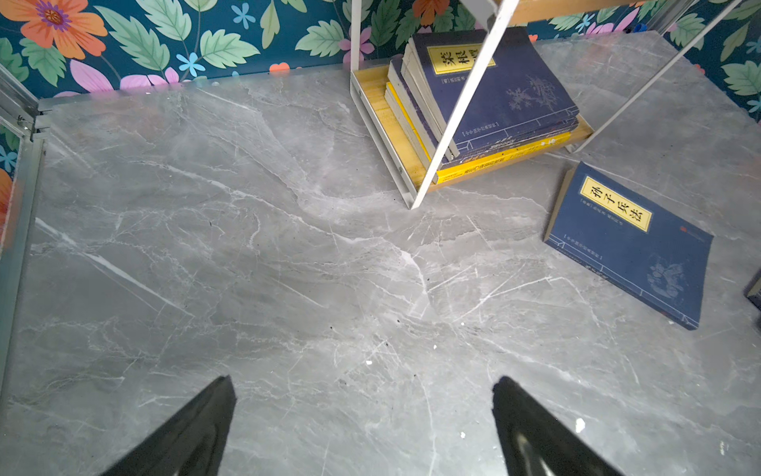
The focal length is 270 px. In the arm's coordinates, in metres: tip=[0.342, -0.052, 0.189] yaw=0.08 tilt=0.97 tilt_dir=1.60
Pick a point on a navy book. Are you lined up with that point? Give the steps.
Navy book: pixel (630, 244)
Where the gripper would land, going straight down: (347, 396)
Offset right in the image ≈ 0.357 m
Offset up in the image ≈ 0.158 m
Image right, in the arm's axes = (cos(yaw), sin(yaw)) = (cos(0.08), sin(0.08)) = (0.997, 0.080)
Image up, in the arm's axes = (-sin(yaw), cos(yaw)) = (-0.080, 0.997)
Move = offset right * image right + offset up * image up = 0.357 * (0.997, 0.080) + 0.158 * (-0.080, 0.997) = (0.343, 0.186) m
New position = tip + move = (0.342, -0.052) + (0.343, 0.186) = (0.685, 0.134) m
Length of the move = sqrt(0.343^2 + 0.186^2) = 0.390 m
Lined up (within 0.02 m)? 0.390 >= 0.02, so no
